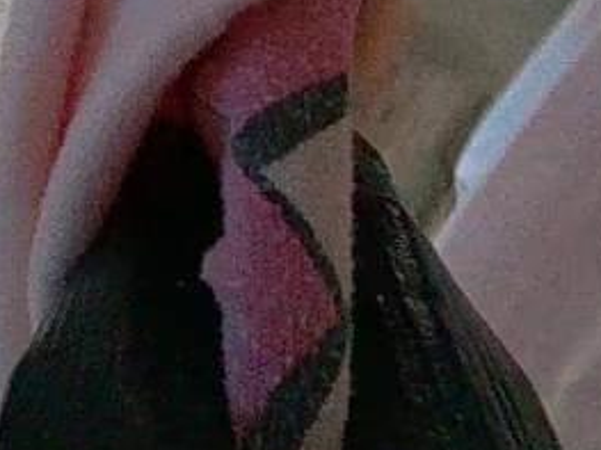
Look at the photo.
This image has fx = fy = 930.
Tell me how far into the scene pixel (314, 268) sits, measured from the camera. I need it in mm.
61

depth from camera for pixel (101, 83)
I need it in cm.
6.9

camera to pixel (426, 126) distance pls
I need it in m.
0.993

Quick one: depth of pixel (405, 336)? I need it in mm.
63

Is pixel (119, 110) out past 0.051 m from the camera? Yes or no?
yes

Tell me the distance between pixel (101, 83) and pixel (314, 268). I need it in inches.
0.9

